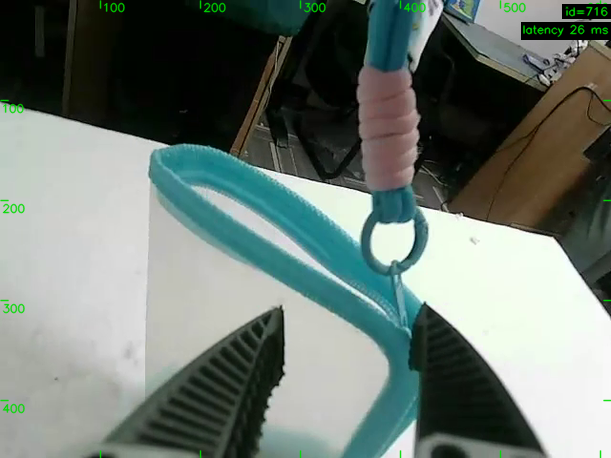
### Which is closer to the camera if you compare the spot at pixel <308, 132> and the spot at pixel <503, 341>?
the spot at pixel <503, 341>

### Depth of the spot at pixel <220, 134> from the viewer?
113.7 cm

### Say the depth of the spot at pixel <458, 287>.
46.9 cm

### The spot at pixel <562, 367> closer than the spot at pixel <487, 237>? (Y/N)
Y

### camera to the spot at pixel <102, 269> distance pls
34.4 cm

